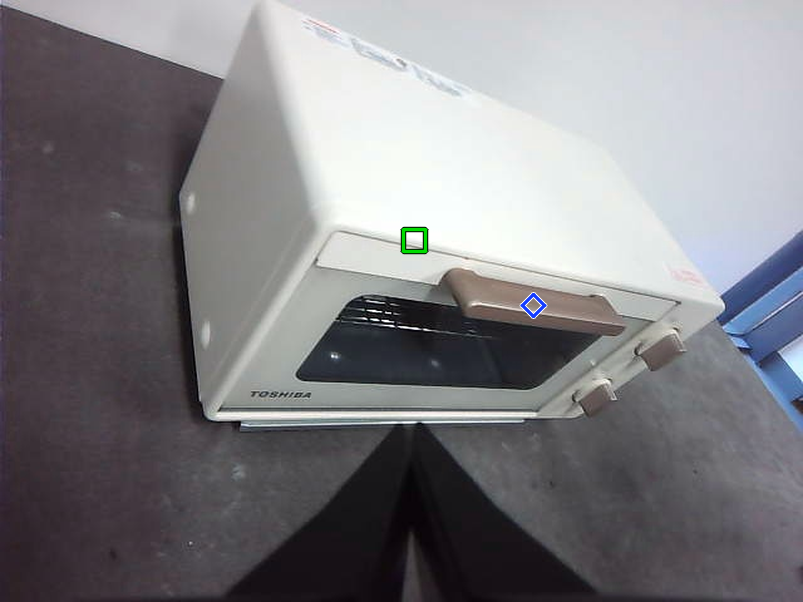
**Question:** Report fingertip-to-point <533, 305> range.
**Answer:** 205 mm.

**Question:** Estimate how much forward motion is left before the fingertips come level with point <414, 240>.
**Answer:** 161 mm.

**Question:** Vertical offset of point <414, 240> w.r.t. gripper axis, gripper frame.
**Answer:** Up by 3 mm.

